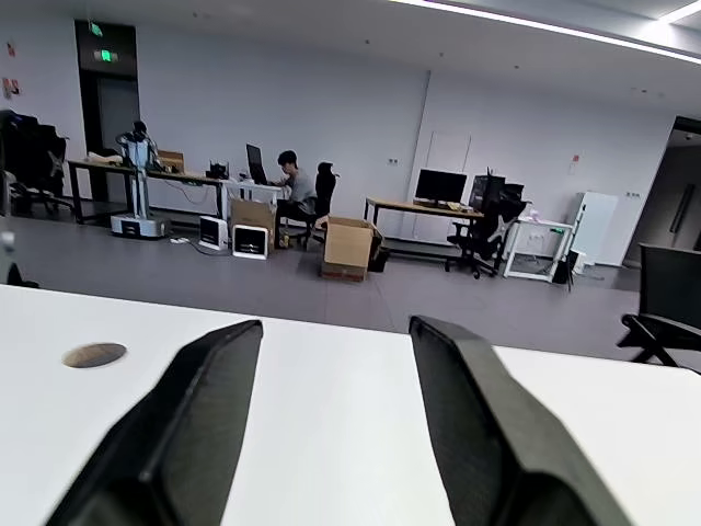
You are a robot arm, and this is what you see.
Prompt: depth of the surface at [65, 306]
A rough figure will do.
Response: approximately 471 mm

Prompt: Say the depth of the surface at [195, 461]. A rough figure will do.
Response: approximately 61 mm

Prompt: Tell me how far it is between the surface at [65, 306] and the surface at [248, 329]. A rough figure will do.
Response: approximately 532 mm

Prompt: Distance of the surface at [558, 504] relative to the surface at [38, 439]? A rough figure will do.
Response: approximately 363 mm

Prompt: Based on this photo, what's the distance between the surface at [202, 380] and the surface at [157, 310]? A rough figure will do.
Response: approximately 494 mm

